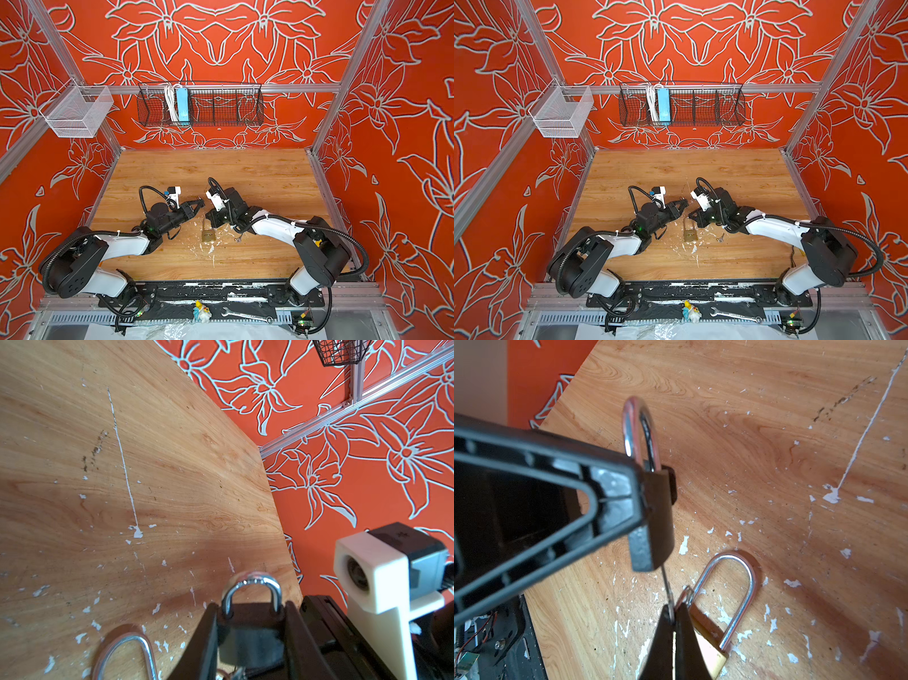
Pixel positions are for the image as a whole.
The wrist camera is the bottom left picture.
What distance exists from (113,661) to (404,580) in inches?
8.32

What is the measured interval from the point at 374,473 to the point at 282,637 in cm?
72.6

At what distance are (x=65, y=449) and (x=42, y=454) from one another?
0.018 meters

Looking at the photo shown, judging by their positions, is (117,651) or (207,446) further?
(207,446)

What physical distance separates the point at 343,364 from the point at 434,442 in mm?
461

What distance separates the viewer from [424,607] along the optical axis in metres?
0.092

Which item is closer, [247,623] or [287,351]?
[247,623]

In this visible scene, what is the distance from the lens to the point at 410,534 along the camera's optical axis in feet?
0.318

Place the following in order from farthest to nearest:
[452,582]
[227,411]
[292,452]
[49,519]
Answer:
[292,452] → [227,411] → [49,519] → [452,582]

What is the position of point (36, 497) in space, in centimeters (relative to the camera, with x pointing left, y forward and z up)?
(14.4, 16.4, 0.9)

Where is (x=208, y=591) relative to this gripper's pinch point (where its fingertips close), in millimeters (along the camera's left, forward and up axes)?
(35, 181, -58)

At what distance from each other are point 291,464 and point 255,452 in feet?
0.581

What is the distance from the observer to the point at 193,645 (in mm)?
70

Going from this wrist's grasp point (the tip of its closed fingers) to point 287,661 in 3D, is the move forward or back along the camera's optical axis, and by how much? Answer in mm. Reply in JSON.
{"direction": "back", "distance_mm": 22}

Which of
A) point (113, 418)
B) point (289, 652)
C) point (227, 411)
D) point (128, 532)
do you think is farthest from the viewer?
point (227, 411)

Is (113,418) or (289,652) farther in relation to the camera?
(113,418)

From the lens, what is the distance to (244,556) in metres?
0.392

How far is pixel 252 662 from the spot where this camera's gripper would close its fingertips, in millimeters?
33

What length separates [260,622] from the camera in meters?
0.079

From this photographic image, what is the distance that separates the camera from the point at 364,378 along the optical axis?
0.566 metres

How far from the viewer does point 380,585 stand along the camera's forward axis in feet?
0.285

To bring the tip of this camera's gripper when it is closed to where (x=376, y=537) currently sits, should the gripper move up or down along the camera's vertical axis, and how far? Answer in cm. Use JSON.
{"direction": "up", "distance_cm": 3.3}

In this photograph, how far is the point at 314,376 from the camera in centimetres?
53.9

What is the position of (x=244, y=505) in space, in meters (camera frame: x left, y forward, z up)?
(-0.047, 0.473, 0.010)

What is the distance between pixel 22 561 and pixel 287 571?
0.557 metres

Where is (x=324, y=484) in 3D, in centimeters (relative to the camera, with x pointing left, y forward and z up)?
(-37.2, 68.5, 9.2)

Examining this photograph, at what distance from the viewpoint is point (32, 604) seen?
145 millimetres
